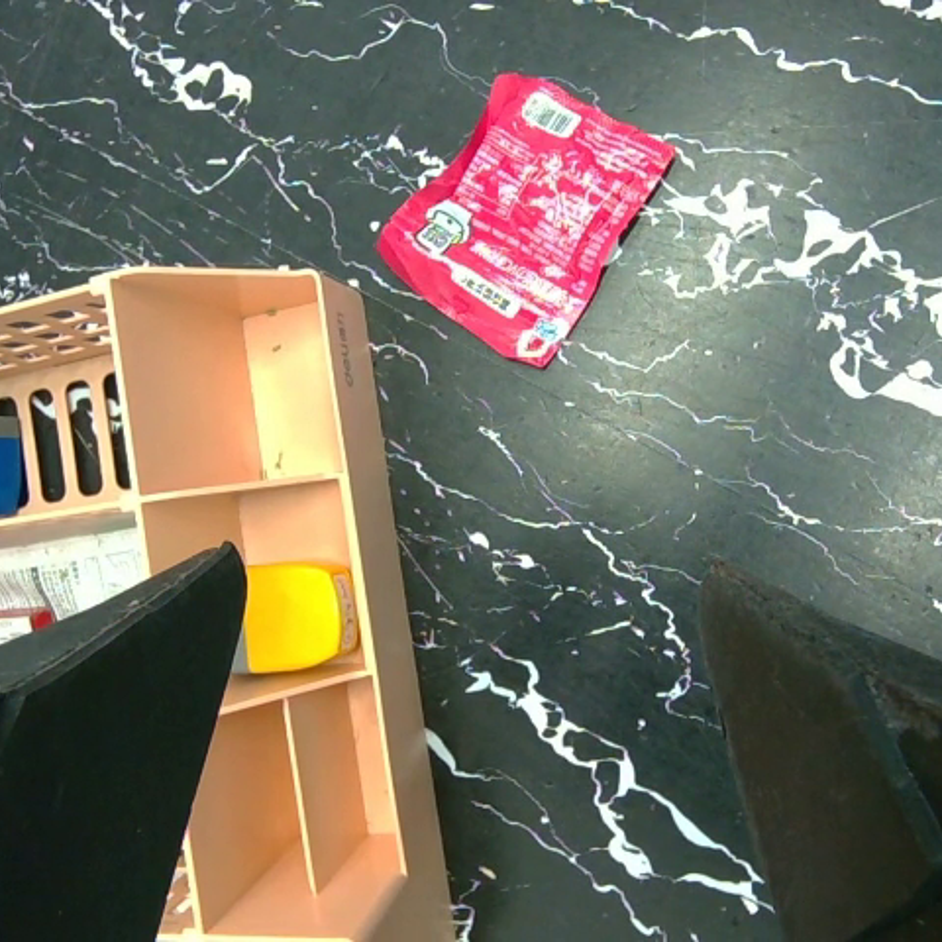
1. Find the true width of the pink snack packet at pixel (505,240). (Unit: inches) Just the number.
3.0
